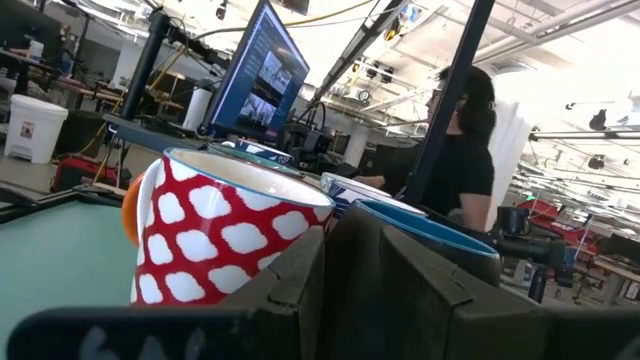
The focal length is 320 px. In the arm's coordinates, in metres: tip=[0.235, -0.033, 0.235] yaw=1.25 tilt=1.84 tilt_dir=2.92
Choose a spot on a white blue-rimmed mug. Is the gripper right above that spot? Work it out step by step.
White blue-rimmed mug: pixel (225, 211)
Spot straight below the gripper: below the picture
Gap right in the picture ≈ -0.046 m
Gap up in the picture ≈ 0.011 m
Picture right, in the arm's axes = (cos(yaw), sin(yaw)) = (cos(1.25), sin(1.25)) = (0.315, 0.949)
Picture up, in the arm's axes = (-sin(yaw), cos(yaw)) = (-0.949, 0.315)
Move = gap right · picture right + gap up · picture up = -0.046 · (0.315, 0.949) + 0.011 · (-0.949, 0.315) = (-0.025, -0.040) m
Target = tip + move = (0.235, -0.033) + (-0.025, -0.040) = (0.210, -0.073) m
Distance to move = √((-0.025)² + (-0.040)²) = 0.047 m
Lined up (within 0.02 m)? 0.047 ≥ 0.02, so no
